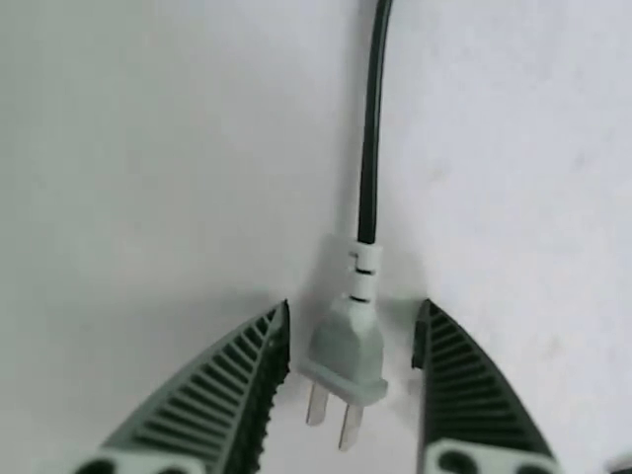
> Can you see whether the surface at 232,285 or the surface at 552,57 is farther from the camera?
I'd go with the surface at 232,285.
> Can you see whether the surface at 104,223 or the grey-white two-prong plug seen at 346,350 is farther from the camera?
I'd go with the surface at 104,223.
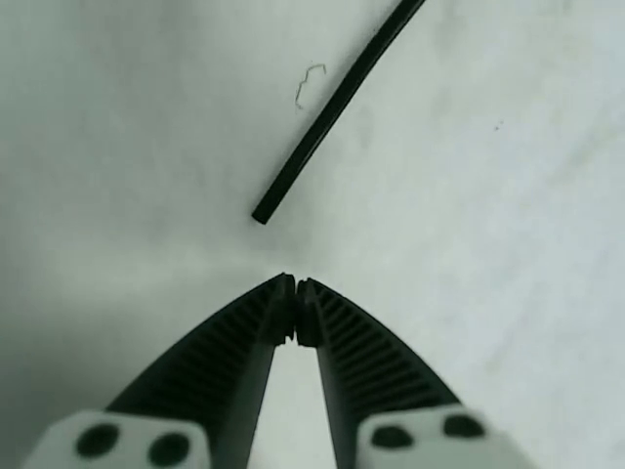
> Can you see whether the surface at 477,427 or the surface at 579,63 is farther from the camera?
I'd go with the surface at 579,63.
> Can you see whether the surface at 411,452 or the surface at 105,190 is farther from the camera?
I'd go with the surface at 105,190.
